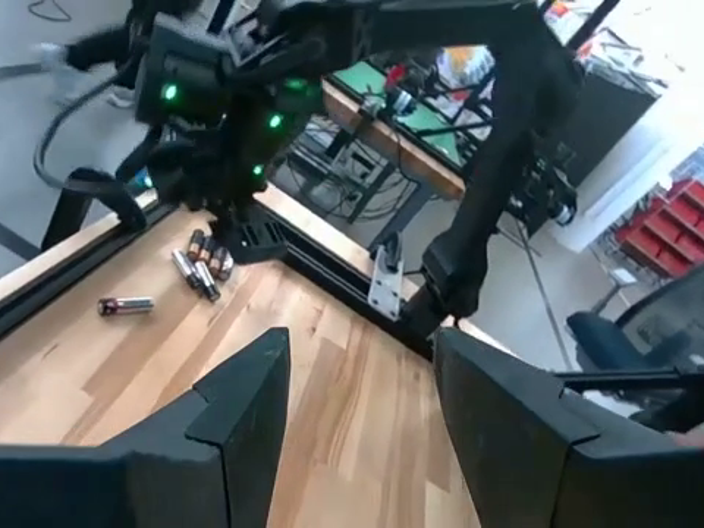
The camera is separated from the spot at (217, 197) by 43.7 cm.
Between the spot at (609, 323) and the spot at (659, 387), the one lying at greater depth is the spot at (609, 323).
The z-distance from the camera to the spot at (681, 323) is 251.4 cm.
The z-distance from the camera to the spot at (283, 72) is 35.2 cm.
The spot at (659, 387) and the spot at (609, 323) sit about 224.5 cm from each other.
The spot at (533, 109) has a depth from the camera of 46.9 cm.
The spot at (294, 192) appears at a camera distance of 252.5 cm.
